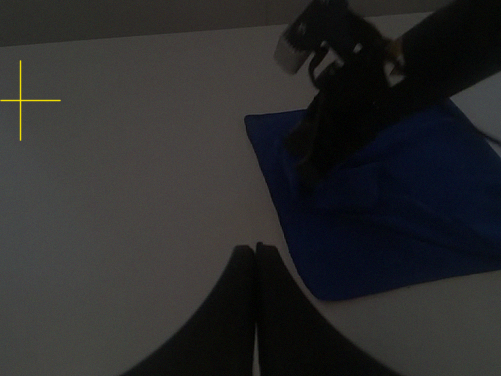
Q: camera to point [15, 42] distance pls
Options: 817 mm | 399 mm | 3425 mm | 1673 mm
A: 817 mm
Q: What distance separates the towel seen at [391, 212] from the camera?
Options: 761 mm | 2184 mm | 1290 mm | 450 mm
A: 450 mm
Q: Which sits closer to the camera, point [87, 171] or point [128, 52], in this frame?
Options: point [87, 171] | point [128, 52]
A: point [87, 171]
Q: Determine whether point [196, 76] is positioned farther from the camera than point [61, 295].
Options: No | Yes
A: Yes
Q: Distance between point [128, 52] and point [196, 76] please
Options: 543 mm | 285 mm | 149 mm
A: 149 mm
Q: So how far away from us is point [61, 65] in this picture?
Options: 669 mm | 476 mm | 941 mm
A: 669 mm
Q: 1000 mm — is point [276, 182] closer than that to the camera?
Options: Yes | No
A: Yes
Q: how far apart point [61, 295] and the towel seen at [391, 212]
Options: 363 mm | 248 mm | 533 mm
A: 363 mm
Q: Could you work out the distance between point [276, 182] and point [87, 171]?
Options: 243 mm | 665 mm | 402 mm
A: 243 mm
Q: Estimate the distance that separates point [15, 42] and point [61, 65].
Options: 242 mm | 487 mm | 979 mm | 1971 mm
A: 242 mm
